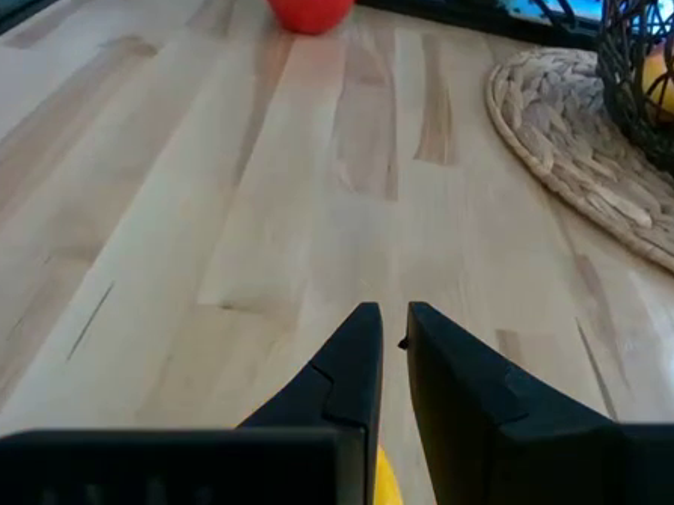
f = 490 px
As the crow flies, point (564, 356) to the woven mat at pixel (618, 174) is 0.172 m.
The range from the camera to the woven mat at pixel (618, 174) is 0.320 m.
The camera sees point (116, 371) at a depth of 0.170 m.
Given point (597, 282) and point (53, 418), the farther one from the lens is point (597, 282).
The distance of point (116, 371) from point (53, 418) is about 0.022 m.
Of point (364, 198) and point (564, 356), the one nearer the lens is point (564, 356).
The segment joining point (597, 282) and point (364, 198) has a length of 0.130 m.
The depth of point (641, 76) is 0.307 m.
